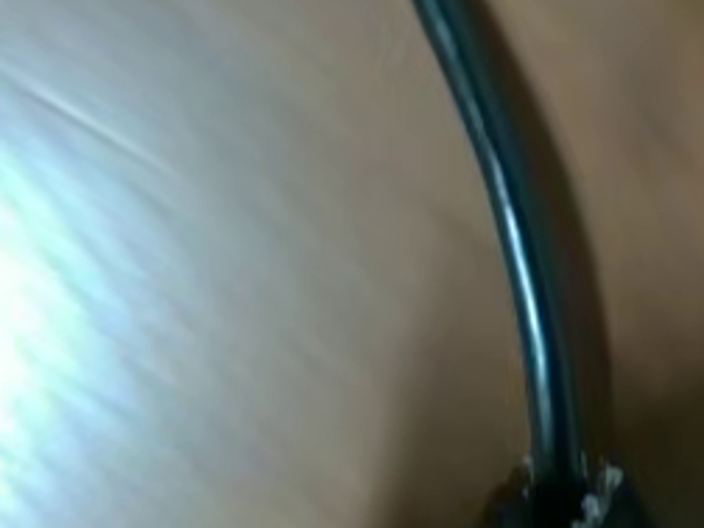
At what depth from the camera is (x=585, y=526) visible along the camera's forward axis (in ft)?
0.270

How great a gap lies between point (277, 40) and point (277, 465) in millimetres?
43

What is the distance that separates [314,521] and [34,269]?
3.7 centimetres

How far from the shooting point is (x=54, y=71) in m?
0.092

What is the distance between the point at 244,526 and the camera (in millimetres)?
97

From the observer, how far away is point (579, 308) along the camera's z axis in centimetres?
9.3

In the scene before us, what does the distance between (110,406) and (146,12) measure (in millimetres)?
38

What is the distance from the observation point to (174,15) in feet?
0.298

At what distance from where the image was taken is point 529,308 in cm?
8.7

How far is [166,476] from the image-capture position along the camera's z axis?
97 mm

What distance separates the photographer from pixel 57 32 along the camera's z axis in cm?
9.1

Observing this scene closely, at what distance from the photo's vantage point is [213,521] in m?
0.097

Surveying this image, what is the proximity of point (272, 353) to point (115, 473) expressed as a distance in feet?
0.063

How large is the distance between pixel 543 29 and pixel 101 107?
43 millimetres

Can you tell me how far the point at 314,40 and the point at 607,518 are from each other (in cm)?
5.3

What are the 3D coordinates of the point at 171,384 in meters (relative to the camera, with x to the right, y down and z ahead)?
(-0.017, 0.012, 0.096)

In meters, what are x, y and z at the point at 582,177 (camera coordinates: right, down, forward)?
(0.024, -0.009, 0.091)

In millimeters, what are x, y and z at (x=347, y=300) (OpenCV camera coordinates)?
(0, 4, 94)
